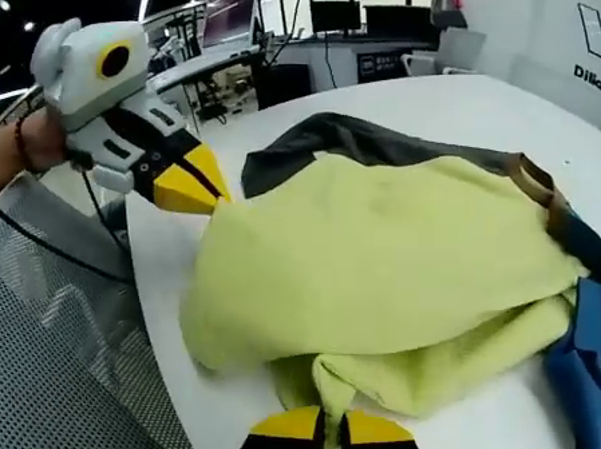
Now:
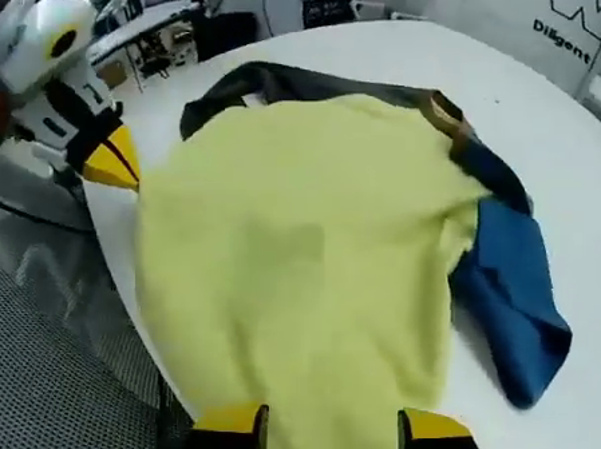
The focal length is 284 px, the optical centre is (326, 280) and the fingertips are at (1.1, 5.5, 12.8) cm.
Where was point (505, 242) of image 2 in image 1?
out of view
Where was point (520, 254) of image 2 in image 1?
out of view
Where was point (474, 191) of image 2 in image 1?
[573, 270]
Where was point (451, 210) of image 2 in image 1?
[551, 289]
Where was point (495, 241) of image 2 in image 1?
[593, 323]
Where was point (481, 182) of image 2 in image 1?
[579, 260]
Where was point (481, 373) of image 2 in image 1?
out of view
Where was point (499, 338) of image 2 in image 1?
[585, 424]
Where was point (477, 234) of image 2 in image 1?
[575, 315]
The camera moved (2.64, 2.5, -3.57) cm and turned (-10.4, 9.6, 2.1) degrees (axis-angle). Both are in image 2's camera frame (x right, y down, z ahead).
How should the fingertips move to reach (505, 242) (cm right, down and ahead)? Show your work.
Same point in image 1: out of view, so can't triangulate
Depth ≈ 18.6 cm
Right of the camera ≈ 13.7 cm
Down from the camera ≈ -3.0 cm
Offset = (right, down, depth) − fingertips = (13.7, -3.0, 18.6) − (1.1, 5.5, 12.8) = (12.6, -8.5, 5.8) cm
Would the fingertips close on that exact spot? no
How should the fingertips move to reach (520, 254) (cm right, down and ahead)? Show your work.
Same point in image 1: out of view, so can't triangulate
Depth ≈ 18.3 cm
Right of the camera ≈ 15.0 cm
Down from the camera ≈ -2.0 cm
Offset = (right, down, depth) − fingertips = (15.0, -2.0, 18.3) − (1.1, 5.5, 12.8) = (13.9, -7.5, 5.5) cm
Would the fingertips close on that exact spot? no
